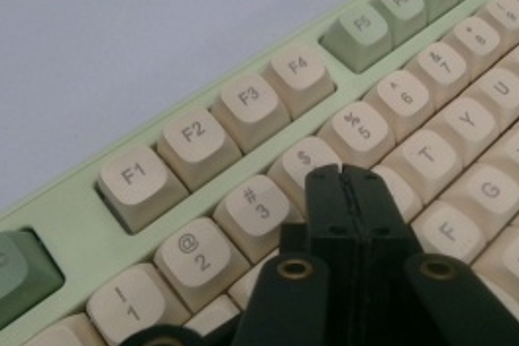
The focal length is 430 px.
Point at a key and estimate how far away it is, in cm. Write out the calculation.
Pixel: (142, 191)
Edges: (117, 157), (161, 215)
Span in pixels = √((161 - 117)² + (215 - 157)²) = 73 px
True span ≈ 1.9 cm
Distance from the camera = focal length × true span / span in pixels = 430 × 1.9 / 73 = 11.2 cm
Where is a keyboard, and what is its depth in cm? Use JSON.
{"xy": [502, 81], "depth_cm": 13.7}
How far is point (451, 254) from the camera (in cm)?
10.8
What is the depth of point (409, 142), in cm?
12.4
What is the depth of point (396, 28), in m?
0.145
